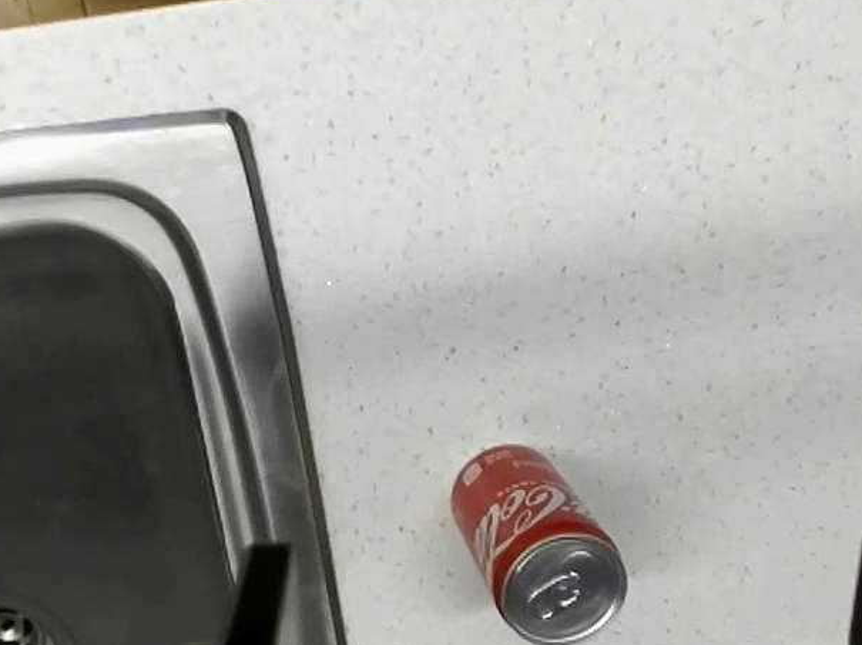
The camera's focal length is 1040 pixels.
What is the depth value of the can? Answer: around 42.7 centimeters
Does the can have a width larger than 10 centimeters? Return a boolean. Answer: false
